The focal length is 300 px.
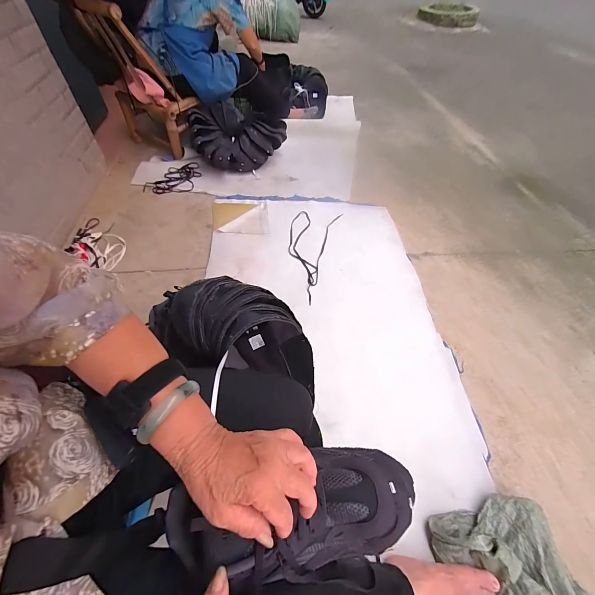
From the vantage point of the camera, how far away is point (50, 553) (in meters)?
0.22

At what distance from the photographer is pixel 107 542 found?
27.1 centimetres

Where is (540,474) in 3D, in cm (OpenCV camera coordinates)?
(58.1, 42.5, 71.3)

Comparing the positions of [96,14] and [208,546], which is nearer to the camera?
[208,546]

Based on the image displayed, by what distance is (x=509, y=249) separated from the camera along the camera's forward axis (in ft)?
4.12

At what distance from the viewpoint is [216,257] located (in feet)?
3.59

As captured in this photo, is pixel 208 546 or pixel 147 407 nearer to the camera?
pixel 147 407

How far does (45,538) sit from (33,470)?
5.3 centimetres

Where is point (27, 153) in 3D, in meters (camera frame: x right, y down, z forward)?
(-0.922, -0.493, 1.018)

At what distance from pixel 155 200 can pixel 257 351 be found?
1.02 metres

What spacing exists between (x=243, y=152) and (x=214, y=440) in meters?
1.39

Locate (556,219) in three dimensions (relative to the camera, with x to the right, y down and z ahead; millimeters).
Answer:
(1251, -379, 1439)

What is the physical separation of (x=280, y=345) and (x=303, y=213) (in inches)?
31.23

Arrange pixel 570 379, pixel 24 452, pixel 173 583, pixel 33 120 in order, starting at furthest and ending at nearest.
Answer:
pixel 33 120 > pixel 570 379 > pixel 173 583 > pixel 24 452

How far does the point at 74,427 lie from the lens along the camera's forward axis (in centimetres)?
29.0

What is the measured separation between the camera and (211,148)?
1.34m

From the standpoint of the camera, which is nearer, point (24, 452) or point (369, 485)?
point (24, 452)

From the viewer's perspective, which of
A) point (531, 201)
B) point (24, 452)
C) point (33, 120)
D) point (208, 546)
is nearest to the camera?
point (24, 452)

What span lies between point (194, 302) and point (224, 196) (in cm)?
90.6

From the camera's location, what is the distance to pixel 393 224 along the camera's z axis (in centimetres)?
125.6

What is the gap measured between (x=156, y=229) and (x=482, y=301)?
1.27m

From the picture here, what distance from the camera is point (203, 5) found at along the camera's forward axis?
4.051 ft

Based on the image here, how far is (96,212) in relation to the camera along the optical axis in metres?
1.21
